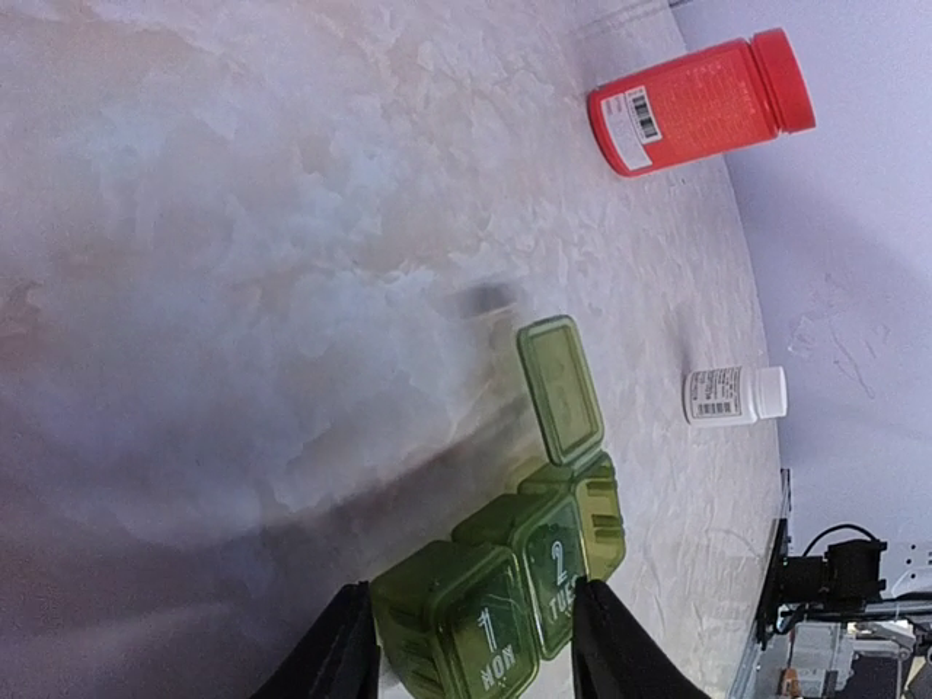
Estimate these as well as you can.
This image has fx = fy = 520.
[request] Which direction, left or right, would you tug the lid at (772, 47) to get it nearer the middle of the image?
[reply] left
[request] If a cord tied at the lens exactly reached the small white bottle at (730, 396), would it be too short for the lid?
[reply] no
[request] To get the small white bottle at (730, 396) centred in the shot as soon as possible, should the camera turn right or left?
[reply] right
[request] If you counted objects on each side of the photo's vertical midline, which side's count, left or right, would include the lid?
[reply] right
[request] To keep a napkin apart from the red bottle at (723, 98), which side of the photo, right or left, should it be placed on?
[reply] left
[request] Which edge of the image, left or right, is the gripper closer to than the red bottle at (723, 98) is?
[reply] left
